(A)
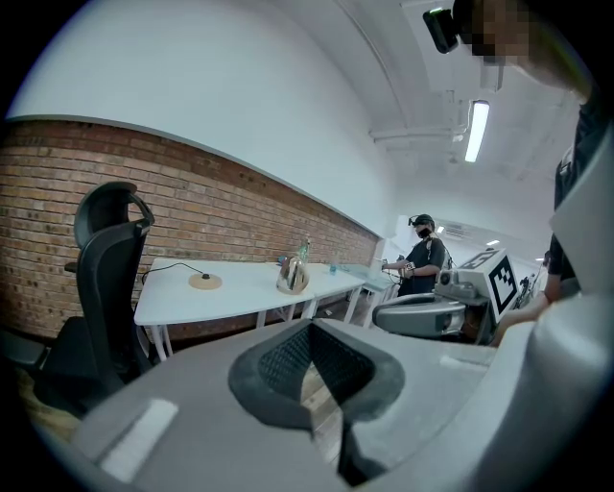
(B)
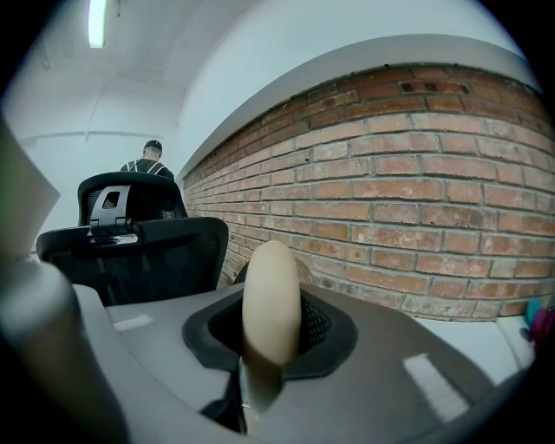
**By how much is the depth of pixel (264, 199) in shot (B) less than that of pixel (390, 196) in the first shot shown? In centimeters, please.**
253 cm

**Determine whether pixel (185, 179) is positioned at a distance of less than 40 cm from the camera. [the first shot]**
no

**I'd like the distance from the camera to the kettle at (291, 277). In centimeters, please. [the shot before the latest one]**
approx. 76 cm

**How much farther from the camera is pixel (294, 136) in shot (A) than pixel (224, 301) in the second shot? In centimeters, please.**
92 cm

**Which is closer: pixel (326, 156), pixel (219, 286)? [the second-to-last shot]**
pixel (219, 286)

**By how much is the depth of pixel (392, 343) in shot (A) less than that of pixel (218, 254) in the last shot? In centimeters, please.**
30 cm

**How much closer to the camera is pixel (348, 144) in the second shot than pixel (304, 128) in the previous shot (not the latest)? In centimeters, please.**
72 cm

